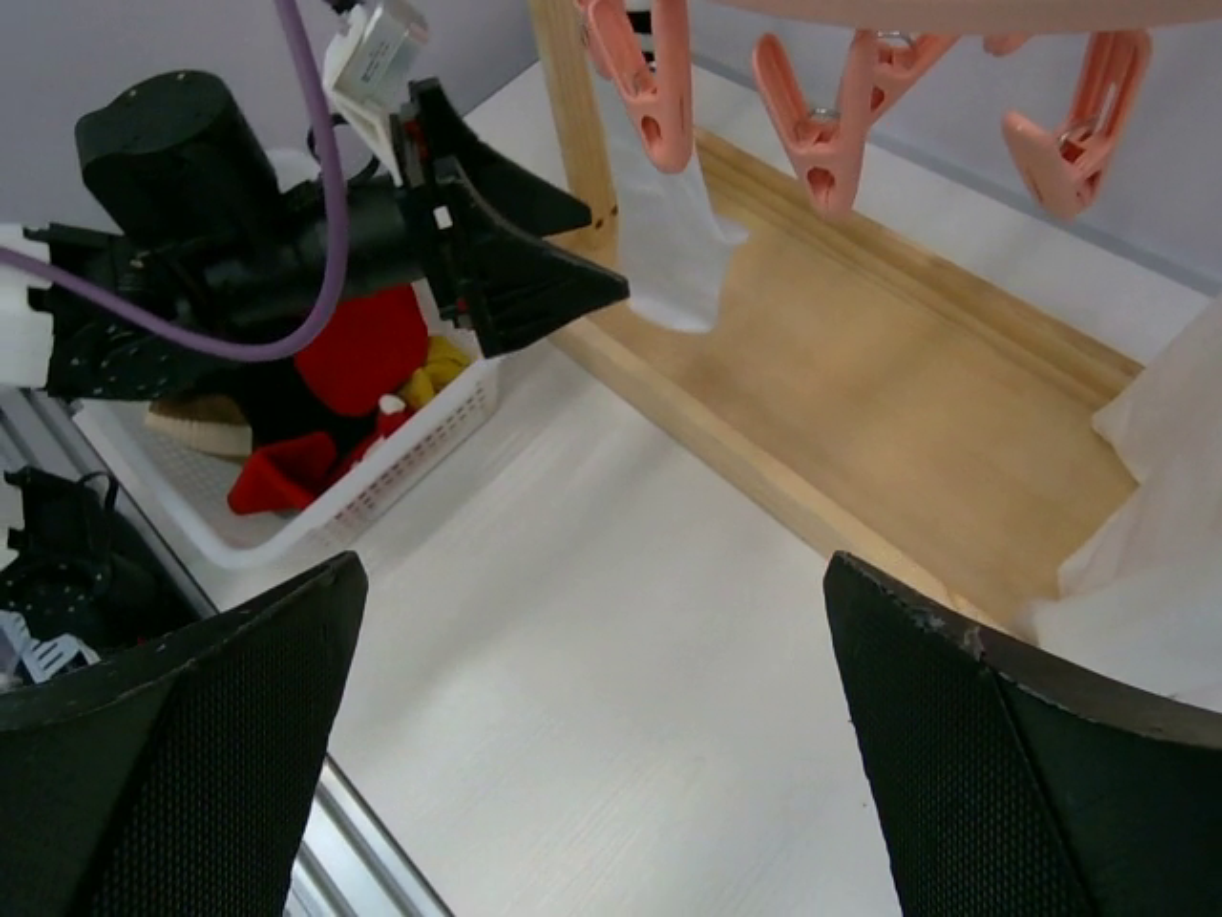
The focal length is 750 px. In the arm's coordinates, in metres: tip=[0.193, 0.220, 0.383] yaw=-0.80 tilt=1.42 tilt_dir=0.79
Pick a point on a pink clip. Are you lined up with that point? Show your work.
Pink clip: at (1062, 163)
Going straight down, the gripper lands at: (674, 802)
Offset right in the image ≈ 0.127 m
Offset up in the image ≈ 0.115 m
Image right, in the arm's axes = (cos(yaw), sin(yaw)) = (cos(-0.80), sin(-0.80)) = (0.697, -0.717)
Image up, in the arm's axes = (-sin(yaw), cos(yaw)) = (0.717, 0.697)
Move = offset right × image right + offset up × image up = 0.127 × (0.697, -0.717) + 0.115 × (0.717, 0.697) = (0.171, -0.011) m
Goal = tip + move = (0.193, 0.220) + (0.171, -0.011) = (0.364, 0.209) m
Distance to move = √(0.171² + (-0.011)²) = 0.171 m
Lined up (within 0.02 m)? 0.171 ≥ 0.02, so no
